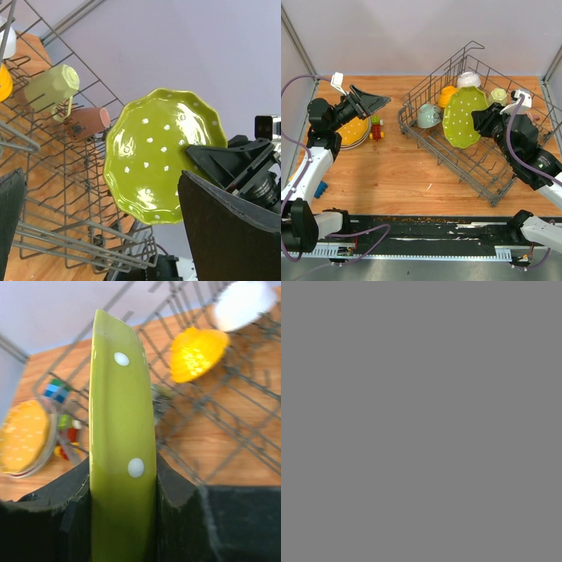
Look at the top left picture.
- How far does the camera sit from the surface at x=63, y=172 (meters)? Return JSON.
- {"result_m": 0.646}
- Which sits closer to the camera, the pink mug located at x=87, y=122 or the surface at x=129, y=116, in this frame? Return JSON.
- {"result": "surface at x=129, y=116"}
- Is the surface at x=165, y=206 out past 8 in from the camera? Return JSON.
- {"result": true}
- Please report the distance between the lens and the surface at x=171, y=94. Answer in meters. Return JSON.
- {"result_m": 0.382}
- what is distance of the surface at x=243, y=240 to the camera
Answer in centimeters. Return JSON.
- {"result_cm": 8.6}
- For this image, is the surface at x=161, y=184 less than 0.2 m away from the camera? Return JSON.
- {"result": false}
